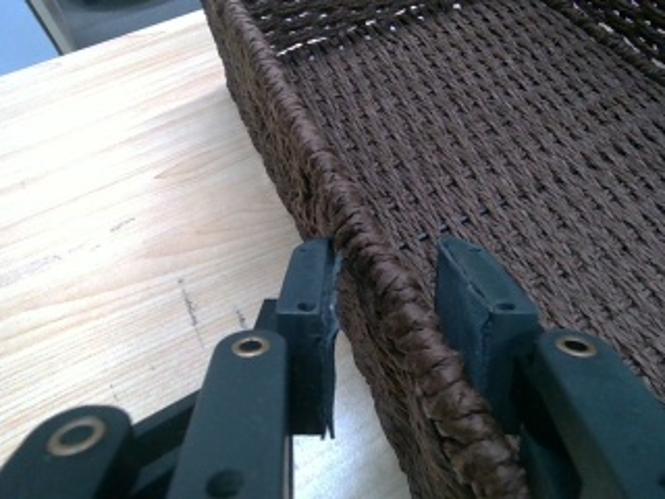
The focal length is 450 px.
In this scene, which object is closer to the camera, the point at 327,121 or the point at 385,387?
the point at 385,387

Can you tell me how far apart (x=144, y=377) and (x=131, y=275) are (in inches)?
2.33

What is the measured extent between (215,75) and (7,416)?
25.4cm

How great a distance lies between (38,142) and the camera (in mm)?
310

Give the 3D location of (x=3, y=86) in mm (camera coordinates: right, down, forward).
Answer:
(-257, -127, 353)

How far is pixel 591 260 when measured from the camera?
203 mm

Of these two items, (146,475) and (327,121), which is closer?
(146,475)

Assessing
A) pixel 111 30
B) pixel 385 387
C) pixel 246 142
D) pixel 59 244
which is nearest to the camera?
pixel 385 387

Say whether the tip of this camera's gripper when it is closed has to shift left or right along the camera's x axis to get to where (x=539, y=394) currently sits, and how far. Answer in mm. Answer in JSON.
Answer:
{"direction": "right", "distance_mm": 20}

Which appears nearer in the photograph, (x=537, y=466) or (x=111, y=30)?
(x=537, y=466)

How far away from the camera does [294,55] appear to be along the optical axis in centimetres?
29.7

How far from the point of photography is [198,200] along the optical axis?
0.27 metres

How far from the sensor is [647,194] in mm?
222

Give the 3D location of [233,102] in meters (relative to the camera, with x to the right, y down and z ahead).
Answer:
(-0.069, -0.103, 0.318)

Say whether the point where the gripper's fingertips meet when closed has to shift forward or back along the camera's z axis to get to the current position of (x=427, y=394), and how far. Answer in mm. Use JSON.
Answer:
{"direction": "back", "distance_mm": 34}

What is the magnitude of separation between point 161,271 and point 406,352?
0.611ft

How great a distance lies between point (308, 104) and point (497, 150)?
113 mm

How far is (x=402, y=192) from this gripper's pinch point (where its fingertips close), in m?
0.12

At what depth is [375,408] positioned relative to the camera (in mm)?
190

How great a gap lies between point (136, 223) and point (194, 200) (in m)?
0.04

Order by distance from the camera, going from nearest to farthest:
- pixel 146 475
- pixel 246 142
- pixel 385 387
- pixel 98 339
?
pixel 146 475
pixel 385 387
pixel 98 339
pixel 246 142

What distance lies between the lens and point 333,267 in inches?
3.85

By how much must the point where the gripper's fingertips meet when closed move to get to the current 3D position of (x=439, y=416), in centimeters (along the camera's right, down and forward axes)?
(0.7, 2.1, -3.7)

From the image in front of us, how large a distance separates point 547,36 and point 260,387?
0.32 meters

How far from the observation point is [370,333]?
125 mm

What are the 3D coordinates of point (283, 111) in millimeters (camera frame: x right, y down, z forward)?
(-16, -47, 152)

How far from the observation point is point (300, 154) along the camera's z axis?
0.14m
